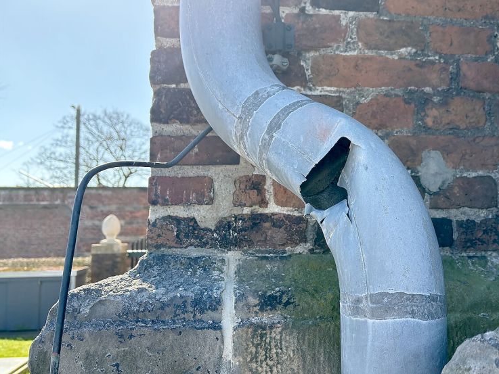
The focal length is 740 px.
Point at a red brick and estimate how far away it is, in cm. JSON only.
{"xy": [377, 72], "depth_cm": 122.8}
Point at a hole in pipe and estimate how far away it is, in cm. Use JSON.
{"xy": [327, 178], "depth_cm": 101.7}
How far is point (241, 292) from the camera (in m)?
1.112
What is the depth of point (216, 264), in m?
1.164
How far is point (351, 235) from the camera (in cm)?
97.0
